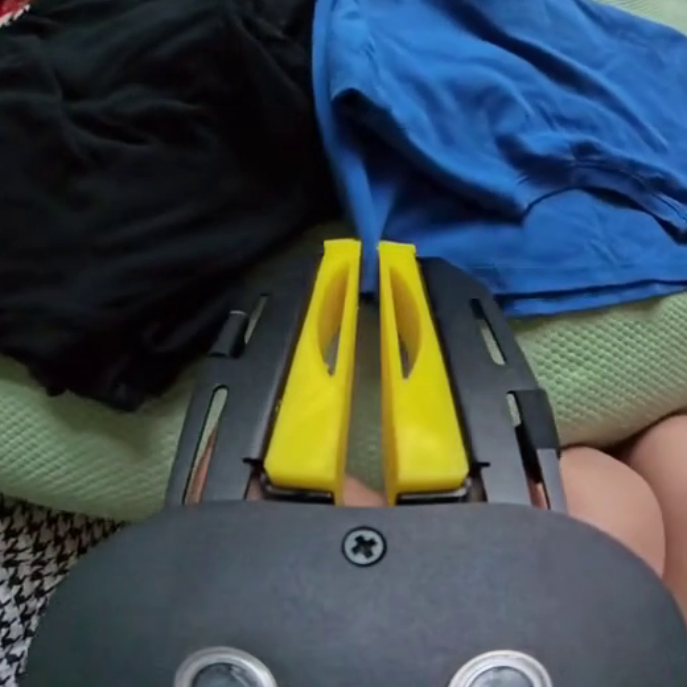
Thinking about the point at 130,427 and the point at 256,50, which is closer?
the point at 256,50

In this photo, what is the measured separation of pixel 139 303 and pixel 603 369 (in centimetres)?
33.1

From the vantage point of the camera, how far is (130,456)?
9.97 inches

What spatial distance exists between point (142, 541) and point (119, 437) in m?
0.24

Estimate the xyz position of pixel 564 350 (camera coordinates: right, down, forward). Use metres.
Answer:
(0.161, 0.011, 0.243)

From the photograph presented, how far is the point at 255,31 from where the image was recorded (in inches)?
7.52

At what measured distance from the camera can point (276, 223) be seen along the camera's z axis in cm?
23.3

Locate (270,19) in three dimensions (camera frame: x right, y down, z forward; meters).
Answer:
(-0.062, -0.239, 0.206)

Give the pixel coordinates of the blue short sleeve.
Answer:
(513, 127)

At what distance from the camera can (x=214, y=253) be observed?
0.700 ft

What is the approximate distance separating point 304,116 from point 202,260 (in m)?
0.12

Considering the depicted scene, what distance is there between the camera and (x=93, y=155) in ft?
0.64

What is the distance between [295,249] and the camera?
0.25 m

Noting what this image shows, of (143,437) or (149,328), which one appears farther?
(143,437)

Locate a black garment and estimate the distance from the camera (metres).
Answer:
[105,151], 0.197 metres

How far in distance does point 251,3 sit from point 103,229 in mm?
210

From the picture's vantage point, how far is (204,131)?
20.6 cm

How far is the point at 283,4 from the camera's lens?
0.21 m
